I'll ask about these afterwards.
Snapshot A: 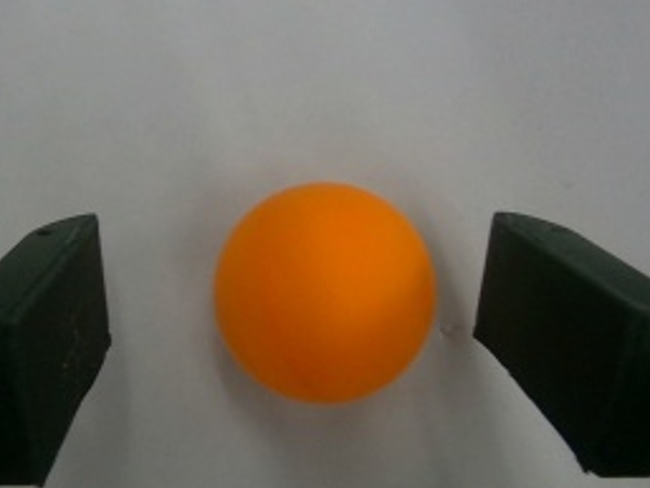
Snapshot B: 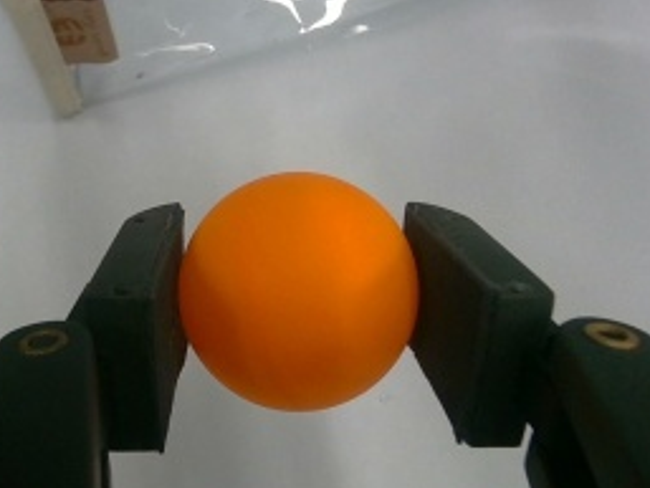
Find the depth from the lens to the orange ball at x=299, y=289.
The scene depth at the orange ball at x=299, y=289 is 83 mm.
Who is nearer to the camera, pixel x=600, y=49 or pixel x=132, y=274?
Looking at pixel x=600, y=49 and pixel x=132, y=274, the camera sits closer to pixel x=132, y=274.
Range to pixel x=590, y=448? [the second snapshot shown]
The scene depth at pixel x=590, y=448 is 65 mm.
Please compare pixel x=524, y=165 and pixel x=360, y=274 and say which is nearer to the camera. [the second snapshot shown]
Pixel x=524, y=165 and pixel x=360, y=274 differ in depth, and the closer of them is pixel x=360, y=274.
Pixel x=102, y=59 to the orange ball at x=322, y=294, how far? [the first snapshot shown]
A straight line from pixel x=102, y=59 to the orange ball at x=322, y=294 would be 84 mm long.
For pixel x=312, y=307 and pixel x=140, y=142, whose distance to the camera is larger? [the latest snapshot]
Checking pixel x=312, y=307 against pixel x=140, y=142, the farther from the camera turns out to be pixel x=140, y=142.
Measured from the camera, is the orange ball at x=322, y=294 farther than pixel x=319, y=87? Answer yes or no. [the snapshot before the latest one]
No.
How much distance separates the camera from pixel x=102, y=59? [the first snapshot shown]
The distance from the camera to pixel x=102, y=59 comes out to 128 mm.
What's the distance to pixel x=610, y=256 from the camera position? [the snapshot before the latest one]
The camera is separated from pixel x=610, y=256 by 83 mm.
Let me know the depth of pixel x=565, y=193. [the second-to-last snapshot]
From where the picture was taken, pixel x=565, y=193 is about 130 mm away.
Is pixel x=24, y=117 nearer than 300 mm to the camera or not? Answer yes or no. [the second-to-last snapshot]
Yes.
